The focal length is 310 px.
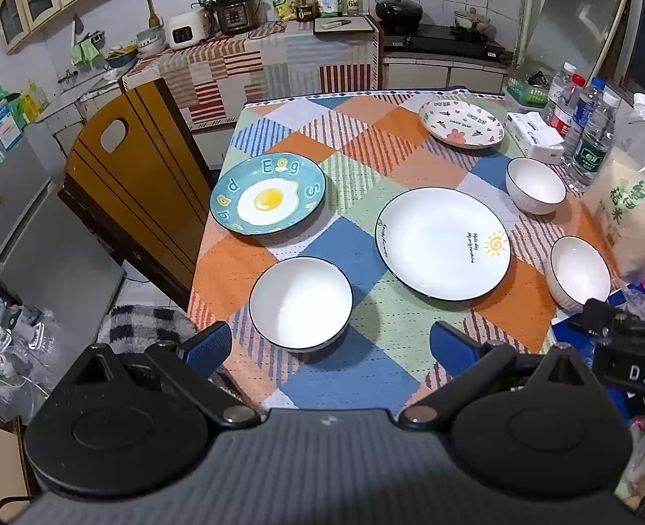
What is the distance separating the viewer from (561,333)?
0.330m

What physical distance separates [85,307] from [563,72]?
1.872 m

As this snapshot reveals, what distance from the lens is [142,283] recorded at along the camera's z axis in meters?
1.383

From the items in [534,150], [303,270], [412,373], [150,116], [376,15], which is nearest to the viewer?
[412,373]

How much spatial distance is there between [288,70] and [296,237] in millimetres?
1186

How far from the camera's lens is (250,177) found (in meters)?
0.546

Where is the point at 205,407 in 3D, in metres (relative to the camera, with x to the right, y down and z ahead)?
(-0.028, 0.034, 0.065)

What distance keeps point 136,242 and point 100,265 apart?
38.54 inches

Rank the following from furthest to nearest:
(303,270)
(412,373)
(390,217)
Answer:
(390,217)
(303,270)
(412,373)

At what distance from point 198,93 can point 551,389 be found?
169.6 cm

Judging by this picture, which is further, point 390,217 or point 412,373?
point 390,217

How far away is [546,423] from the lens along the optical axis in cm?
4.7

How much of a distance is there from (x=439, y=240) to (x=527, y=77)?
0.611m

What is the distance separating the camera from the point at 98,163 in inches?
17.98

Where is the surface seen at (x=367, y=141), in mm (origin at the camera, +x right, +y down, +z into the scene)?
(92, -244, 595)

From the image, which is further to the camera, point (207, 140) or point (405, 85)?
point (207, 140)

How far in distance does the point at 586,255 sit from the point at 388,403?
14.43 inches

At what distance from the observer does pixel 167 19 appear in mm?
1122

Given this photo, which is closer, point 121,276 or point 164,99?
point 164,99

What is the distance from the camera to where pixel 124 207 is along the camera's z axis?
0.525 metres

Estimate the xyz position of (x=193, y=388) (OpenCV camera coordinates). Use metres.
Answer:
(-0.033, 0.033, 0.071)

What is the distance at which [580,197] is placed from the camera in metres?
0.464

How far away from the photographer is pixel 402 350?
1.174 ft
